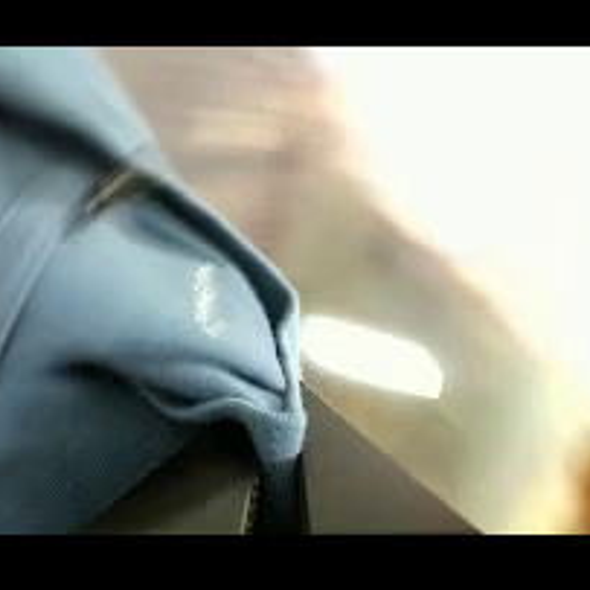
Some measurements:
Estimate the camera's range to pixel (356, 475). about 11.3 centimetres
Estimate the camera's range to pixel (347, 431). about 13.4 centimetres
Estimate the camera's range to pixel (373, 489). about 10.9 centimetres
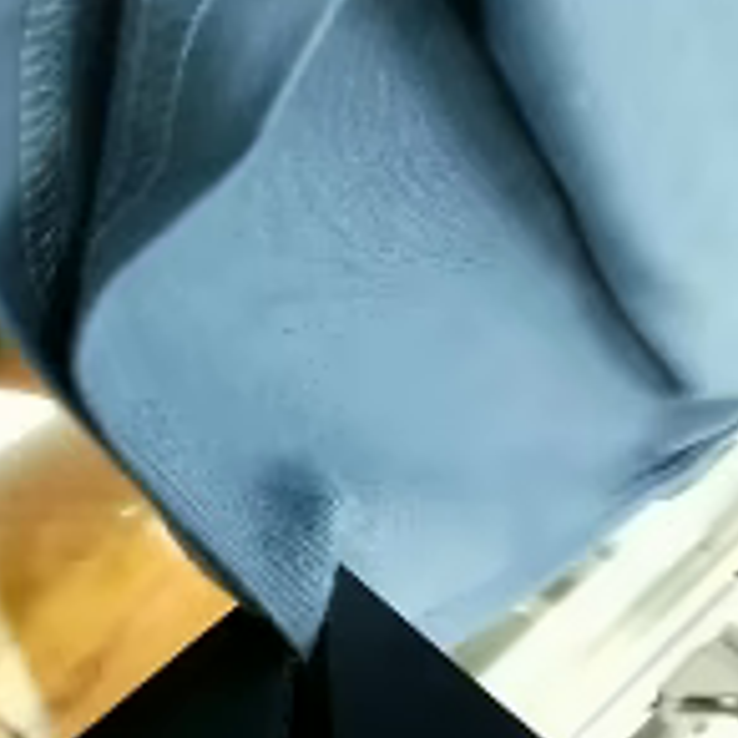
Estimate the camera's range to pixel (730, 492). about 46.7 centimetres
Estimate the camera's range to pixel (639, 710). about 53.3 centimetres
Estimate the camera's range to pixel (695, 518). about 45.3 centimetres
